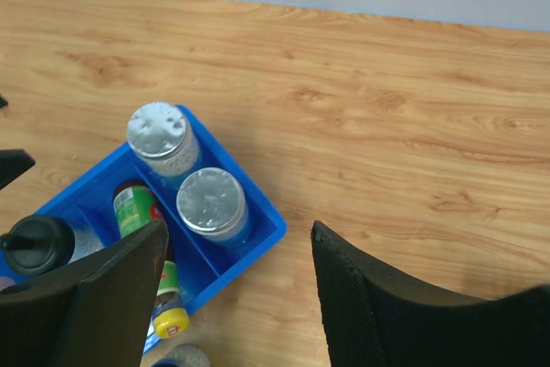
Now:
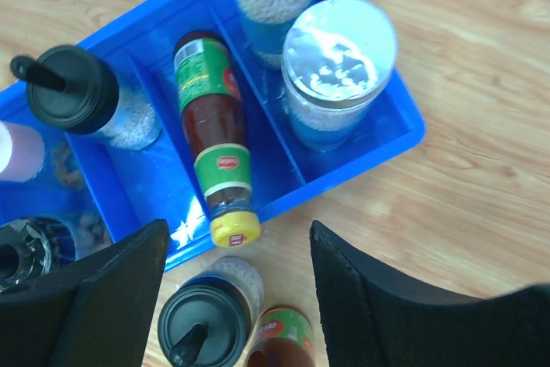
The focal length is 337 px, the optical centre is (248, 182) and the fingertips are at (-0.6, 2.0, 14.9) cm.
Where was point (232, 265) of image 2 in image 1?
[181, 351]
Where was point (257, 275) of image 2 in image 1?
[203, 355]
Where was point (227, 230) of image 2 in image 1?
[164, 324]
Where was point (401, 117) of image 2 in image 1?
[270, 220]
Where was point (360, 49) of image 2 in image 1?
[220, 197]
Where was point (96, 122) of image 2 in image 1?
[59, 263]
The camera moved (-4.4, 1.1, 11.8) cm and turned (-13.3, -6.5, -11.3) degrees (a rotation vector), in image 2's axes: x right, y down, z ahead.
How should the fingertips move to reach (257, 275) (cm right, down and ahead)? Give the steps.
In image 1: (203, 355)
Lens distortion: small
With the camera's turn undone = (203, 355) rotated by (13.3, 6.5, 11.3) degrees = (221, 257)
Shift in x = 221 - 257 = -36 px
Pixels from centre = 221 - 248 = -27 px
Depth = (focal length * move right - pixels from centre * move ahead) / shift = (337 * (-4.4) - (-27) * 11.8) / (-36) = (-1482.8 - (-318.6)) / (-36) = -1164.2 / (-36) = 32.3 cm
Right of the camera = (x - centre x) * depth / focal length = (257 - 248) * 32.3 / 337 = 0.9 cm
Down from the camera = (y - centre y) * depth / focal length = (275 - 182) * 32.3 / 337 = 8.9 cm
Offset = (right, down, depth) - fingertips = (0.9, 8.9, 32.3) - (-0.6, 2.0, 14.9) = (1.5, 6.9, 17.4) cm
Between the fingers? no
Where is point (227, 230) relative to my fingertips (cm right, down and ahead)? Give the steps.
In image 1: (164, 324)
Lens distortion: small
With the camera's turn undone = (164, 324) rotated by (13.3, 6.5, 11.3) degrees = (191, 223)
Shift in x = 191 - 227 = -36 px
Pixels from centre = 191 - 248 = -57 px
Depth = (focal length * move right - pixels from centre * move ahead) / shift = (337 * (-4.4) - (-57) * 11.8) / (-36) = (-1482.8 - (-672.6)) / (-36) = -810.2 / (-36) = 22.5 cm
Right of the camera = (x - centre x) * depth / focal length = (227 - 248) * 22.5 / 337 = -1.4 cm
Down from the camera = (y - centre y) * depth / focal length = (230 - 182) * 22.5 / 337 = 3.2 cm
Offset = (right, down, depth) - fingertips = (-1.4, 3.2, 22.5) - (-0.6, 2.0, 14.9) = (-0.8, 1.2, 7.6) cm
Between the fingers? no
